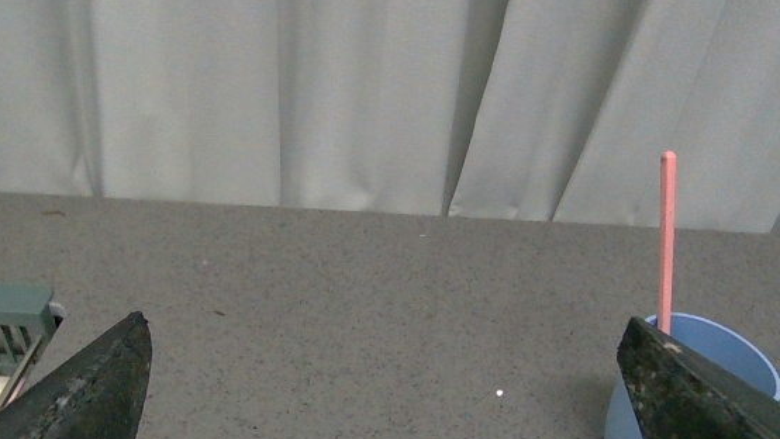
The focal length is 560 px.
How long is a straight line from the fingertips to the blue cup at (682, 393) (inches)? Measured from the fingertips, the blue cup at (682, 393) is 1.9 inches away.
